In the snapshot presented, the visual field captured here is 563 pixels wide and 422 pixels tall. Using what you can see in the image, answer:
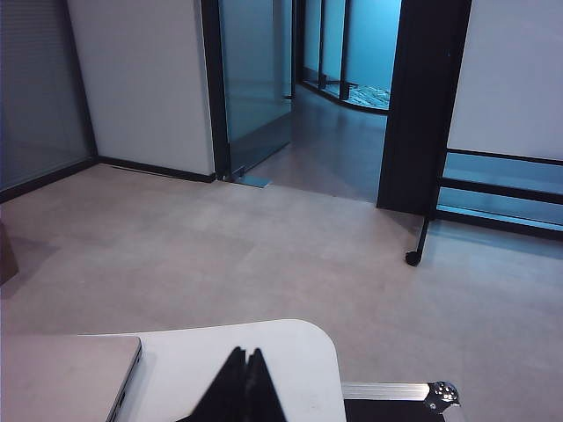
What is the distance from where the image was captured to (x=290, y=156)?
3.092 meters

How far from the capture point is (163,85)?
2.454m

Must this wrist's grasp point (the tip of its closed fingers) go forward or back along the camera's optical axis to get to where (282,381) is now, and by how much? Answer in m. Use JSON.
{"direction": "forward", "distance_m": 0.286}

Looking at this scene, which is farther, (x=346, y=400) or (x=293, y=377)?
(x=346, y=400)

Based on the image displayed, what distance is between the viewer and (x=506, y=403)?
1144 mm

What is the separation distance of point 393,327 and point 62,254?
4.840ft

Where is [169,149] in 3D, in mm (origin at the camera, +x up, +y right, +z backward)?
(396, -777, -2653)

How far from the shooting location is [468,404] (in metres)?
1.141

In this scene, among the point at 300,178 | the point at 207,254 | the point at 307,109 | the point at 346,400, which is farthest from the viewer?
the point at 307,109

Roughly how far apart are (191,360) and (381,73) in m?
4.350

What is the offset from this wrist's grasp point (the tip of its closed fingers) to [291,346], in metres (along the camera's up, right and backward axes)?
(-0.107, 0.014, -0.325)

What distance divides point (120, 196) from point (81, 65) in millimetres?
973

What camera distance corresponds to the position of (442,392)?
1.904ft

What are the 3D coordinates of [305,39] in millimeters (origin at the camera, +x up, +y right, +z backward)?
(1947, 217, -4581)

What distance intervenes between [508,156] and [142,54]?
2.068m

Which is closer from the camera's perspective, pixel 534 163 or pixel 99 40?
pixel 534 163

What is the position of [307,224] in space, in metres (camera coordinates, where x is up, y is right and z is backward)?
(-0.079, 0.110, -2.104)

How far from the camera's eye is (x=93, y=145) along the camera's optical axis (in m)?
2.910

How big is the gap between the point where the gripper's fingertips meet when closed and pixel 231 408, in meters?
0.016

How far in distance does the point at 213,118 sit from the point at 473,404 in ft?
6.527

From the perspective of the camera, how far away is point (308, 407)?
0.356 meters

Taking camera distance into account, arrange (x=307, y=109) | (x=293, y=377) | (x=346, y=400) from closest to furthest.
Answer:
(x=293, y=377) → (x=346, y=400) → (x=307, y=109)

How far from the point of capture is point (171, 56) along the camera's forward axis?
2345mm

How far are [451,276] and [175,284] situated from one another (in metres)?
1.152

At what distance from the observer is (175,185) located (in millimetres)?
2583

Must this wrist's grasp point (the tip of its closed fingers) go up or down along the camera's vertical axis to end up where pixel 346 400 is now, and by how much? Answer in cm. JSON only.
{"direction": "down", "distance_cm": 23.4}
